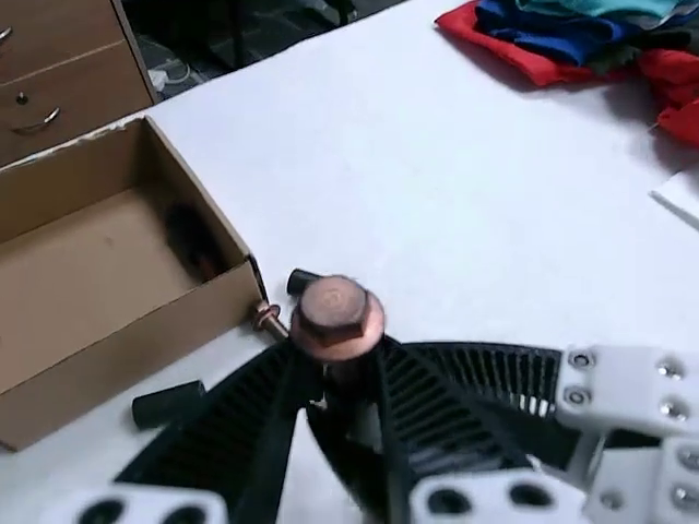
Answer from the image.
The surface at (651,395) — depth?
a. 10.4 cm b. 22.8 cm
a. 10.4 cm
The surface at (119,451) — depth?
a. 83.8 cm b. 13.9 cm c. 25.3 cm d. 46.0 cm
c. 25.3 cm
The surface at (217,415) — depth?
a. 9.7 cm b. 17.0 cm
a. 9.7 cm
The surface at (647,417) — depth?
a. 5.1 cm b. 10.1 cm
b. 10.1 cm
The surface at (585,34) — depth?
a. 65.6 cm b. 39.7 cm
b. 39.7 cm
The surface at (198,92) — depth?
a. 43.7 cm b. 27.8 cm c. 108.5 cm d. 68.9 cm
a. 43.7 cm
